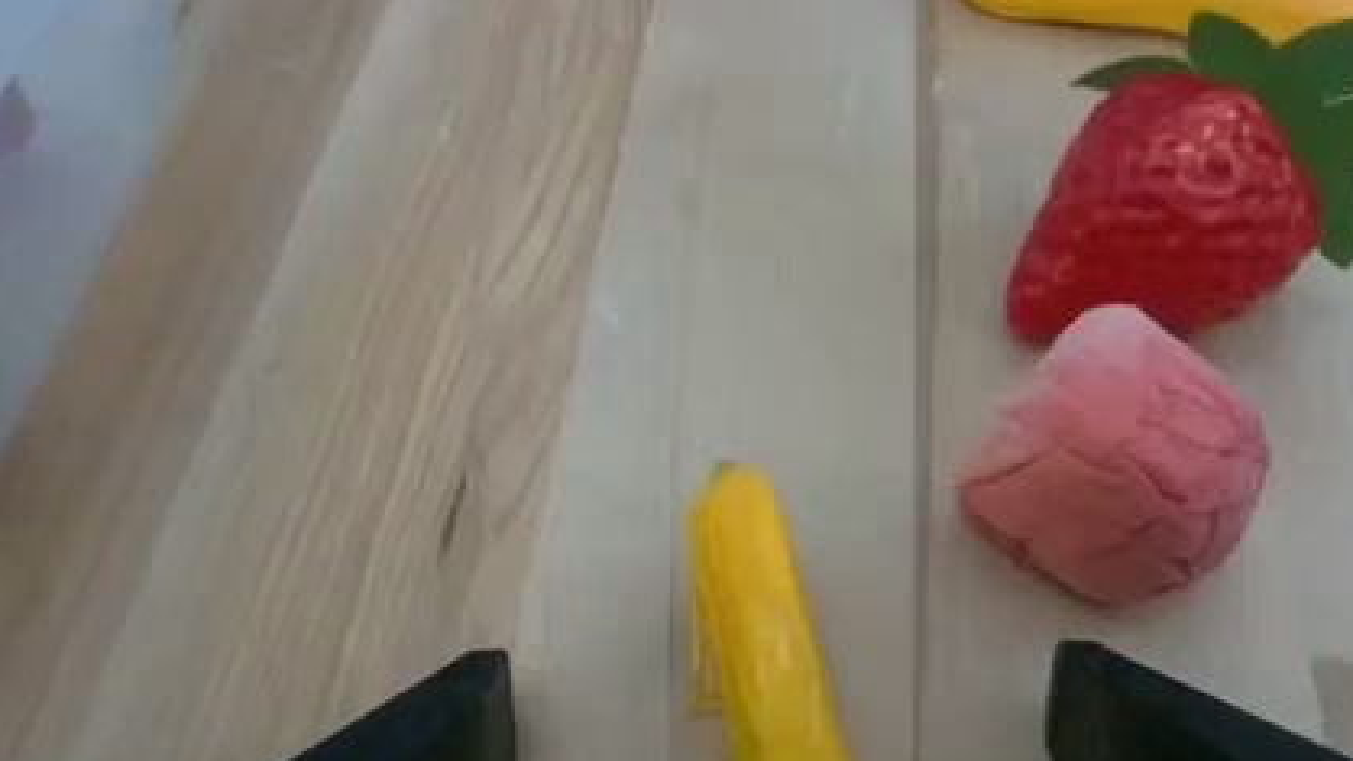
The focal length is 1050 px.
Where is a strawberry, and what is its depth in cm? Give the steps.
Position in the image: (1234, 134)
Edge pixels: (1195, 18), (1216, 321)
Size in pixels = √((1216 − 1195)² + (321 − 18)²) = 304 px
Physical size ≈ 3.5 cm
Distance = focal length × physical size ÷ size in pixels = 1050 × 3.5 ÷ 304 = 12.1 cm
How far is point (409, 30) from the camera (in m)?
0.170
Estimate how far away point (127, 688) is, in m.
0.113
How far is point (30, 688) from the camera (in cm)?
11.3
